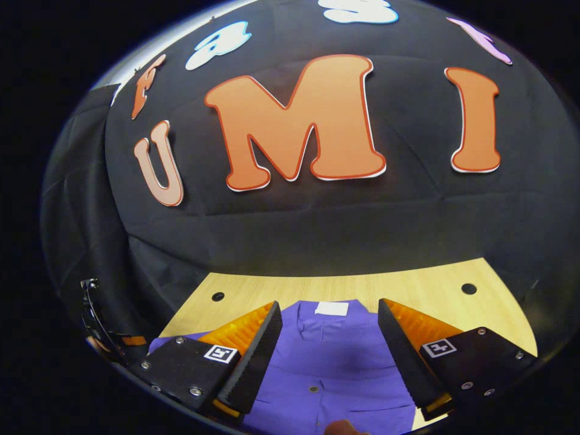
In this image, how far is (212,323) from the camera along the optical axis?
0.49 m

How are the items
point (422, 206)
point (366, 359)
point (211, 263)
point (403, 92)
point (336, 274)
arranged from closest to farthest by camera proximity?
point (403, 92) < point (366, 359) < point (422, 206) < point (336, 274) < point (211, 263)

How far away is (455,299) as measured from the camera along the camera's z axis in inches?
13.52

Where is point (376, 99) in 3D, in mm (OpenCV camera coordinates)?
(145, -247, 267)

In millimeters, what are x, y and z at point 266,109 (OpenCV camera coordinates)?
(-55, -238, 324)

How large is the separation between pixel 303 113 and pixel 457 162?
1.115 feet

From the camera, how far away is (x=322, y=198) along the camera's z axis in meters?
0.42

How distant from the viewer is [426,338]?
6.5 centimetres

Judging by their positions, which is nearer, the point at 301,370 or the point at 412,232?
the point at 301,370

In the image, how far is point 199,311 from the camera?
21.81 inches

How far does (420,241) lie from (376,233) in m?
0.14

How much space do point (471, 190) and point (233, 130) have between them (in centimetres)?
57.0

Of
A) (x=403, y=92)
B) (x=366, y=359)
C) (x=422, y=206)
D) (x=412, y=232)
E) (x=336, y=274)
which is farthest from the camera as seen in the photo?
(x=336, y=274)

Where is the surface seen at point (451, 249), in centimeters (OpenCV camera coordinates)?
(48.4, 10.8, 43.2)

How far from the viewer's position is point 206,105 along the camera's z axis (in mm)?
339

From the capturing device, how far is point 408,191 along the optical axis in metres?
0.36

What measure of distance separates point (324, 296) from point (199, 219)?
1.502 ft

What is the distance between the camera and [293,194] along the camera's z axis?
432mm

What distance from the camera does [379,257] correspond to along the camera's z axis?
50.5 centimetres

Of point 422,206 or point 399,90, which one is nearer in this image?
point 399,90

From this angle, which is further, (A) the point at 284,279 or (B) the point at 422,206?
(A) the point at 284,279

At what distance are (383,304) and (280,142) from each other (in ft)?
1.16

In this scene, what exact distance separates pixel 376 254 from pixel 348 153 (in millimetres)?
328
